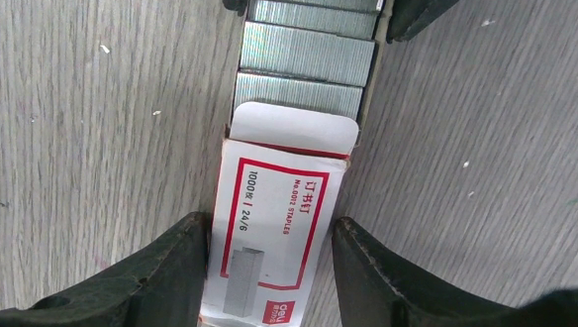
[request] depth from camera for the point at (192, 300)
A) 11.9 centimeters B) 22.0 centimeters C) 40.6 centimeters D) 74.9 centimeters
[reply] A
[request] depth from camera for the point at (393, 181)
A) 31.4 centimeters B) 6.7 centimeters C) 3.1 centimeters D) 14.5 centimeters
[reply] D
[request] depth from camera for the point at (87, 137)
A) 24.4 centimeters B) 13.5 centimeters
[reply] B
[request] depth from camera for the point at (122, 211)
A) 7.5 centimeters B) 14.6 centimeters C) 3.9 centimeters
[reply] B
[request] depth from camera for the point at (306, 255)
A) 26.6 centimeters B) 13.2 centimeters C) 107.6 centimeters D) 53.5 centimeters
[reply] B
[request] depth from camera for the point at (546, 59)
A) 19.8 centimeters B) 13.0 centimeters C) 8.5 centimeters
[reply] B
